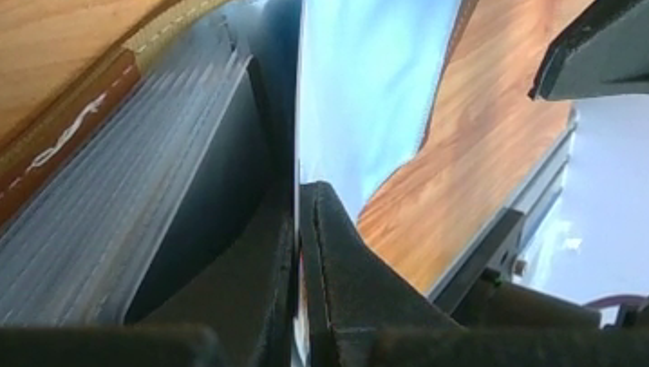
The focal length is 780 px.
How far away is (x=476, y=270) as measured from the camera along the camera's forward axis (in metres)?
0.399

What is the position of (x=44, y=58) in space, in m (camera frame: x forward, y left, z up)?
(0.107, 0.039, 0.017)

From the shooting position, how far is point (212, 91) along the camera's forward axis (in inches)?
4.97

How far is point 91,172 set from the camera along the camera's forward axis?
0.110 meters

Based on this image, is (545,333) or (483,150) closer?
(545,333)

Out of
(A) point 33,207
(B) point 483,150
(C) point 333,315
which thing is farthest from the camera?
(B) point 483,150

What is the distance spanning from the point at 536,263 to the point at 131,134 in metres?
0.560

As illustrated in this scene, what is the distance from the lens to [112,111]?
0.380ft

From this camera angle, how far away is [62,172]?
109 mm

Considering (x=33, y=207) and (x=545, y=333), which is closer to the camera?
(x=545, y=333)

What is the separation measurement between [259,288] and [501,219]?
14.92 inches

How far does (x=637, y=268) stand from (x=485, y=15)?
0.448 metres

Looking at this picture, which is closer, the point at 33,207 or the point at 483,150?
the point at 33,207

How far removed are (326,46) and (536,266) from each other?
52.2cm

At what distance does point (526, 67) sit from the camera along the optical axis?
40.8 cm

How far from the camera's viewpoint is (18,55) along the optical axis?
103mm

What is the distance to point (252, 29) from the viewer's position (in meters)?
0.135

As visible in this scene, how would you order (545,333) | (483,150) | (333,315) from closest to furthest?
(545,333)
(333,315)
(483,150)

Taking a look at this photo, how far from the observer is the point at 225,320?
83 millimetres

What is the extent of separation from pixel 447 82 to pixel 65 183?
0.641ft

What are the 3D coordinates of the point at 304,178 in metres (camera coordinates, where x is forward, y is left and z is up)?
(0.160, 0.004, 0.001)

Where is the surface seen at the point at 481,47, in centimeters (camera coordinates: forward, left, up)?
(31.6, -6.4, 5.6)
